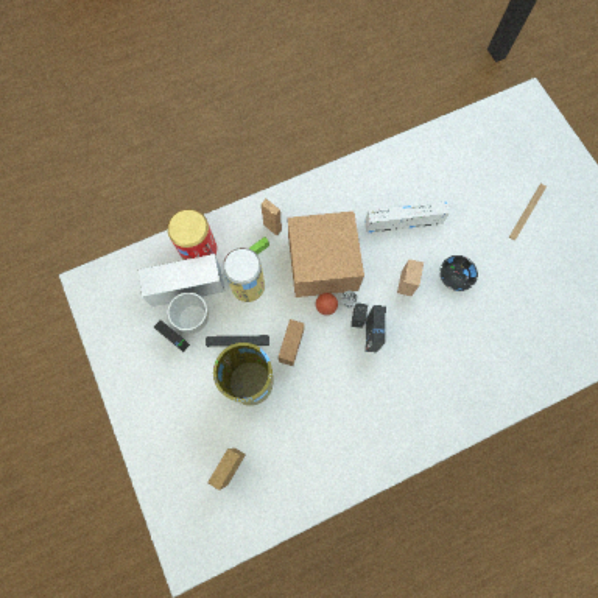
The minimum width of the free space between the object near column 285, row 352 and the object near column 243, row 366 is 0.020 m.
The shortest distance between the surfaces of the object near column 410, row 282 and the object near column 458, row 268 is 0.042 m.
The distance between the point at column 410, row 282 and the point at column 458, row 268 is 0.139 m.
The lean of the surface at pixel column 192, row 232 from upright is 89 deg.
